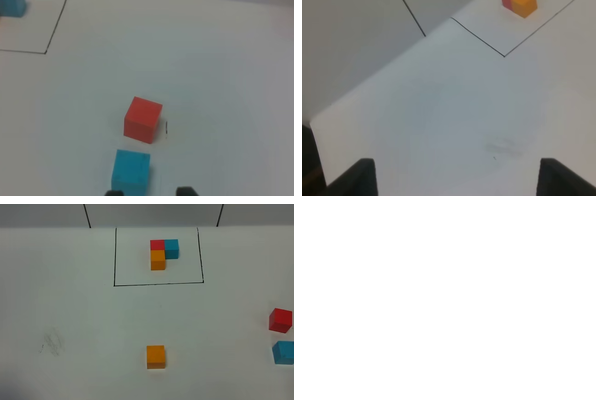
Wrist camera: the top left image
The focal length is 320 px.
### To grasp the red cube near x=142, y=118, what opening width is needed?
Approx. 0.042 m.

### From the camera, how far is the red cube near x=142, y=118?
Approx. 0.401 m.

